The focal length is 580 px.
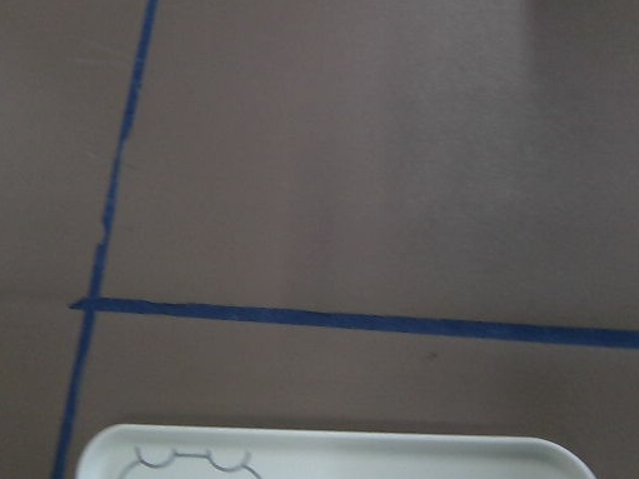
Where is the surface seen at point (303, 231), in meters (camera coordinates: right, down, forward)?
(-0.011, -0.005, 0.395)

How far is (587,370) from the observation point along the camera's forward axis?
0.330 metres

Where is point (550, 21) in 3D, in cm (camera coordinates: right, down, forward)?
(15.7, -14.8, 40.1)

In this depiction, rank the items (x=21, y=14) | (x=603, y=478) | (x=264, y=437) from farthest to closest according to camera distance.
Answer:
(x=21, y=14) → (x=264, y=437) → (x=603, y=478)

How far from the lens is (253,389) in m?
0.369

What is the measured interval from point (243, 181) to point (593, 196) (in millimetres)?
230

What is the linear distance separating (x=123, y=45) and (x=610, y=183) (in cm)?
38.5

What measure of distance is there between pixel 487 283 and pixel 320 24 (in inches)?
9.15

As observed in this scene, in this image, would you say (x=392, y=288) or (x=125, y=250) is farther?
(x=125, y=250)

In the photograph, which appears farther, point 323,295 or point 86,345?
point 86,345

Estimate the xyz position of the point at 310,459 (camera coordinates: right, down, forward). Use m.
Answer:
(-0.005, 0.133, 0.346)

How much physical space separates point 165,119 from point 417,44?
198 mm

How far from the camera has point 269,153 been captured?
16.51 inches

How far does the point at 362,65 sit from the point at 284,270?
161 millimetres

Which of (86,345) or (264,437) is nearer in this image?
(264,437)

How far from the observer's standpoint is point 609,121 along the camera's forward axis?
0.371 metres

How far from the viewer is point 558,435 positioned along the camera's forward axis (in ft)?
1.057

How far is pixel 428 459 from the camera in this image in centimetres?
33.2

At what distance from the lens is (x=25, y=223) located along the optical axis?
1.479 ft

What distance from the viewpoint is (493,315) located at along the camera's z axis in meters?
0.350

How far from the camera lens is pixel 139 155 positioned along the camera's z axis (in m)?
0.446

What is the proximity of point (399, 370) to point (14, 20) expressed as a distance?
0.463 metres

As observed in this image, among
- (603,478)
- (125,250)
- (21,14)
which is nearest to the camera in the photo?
(603,478)
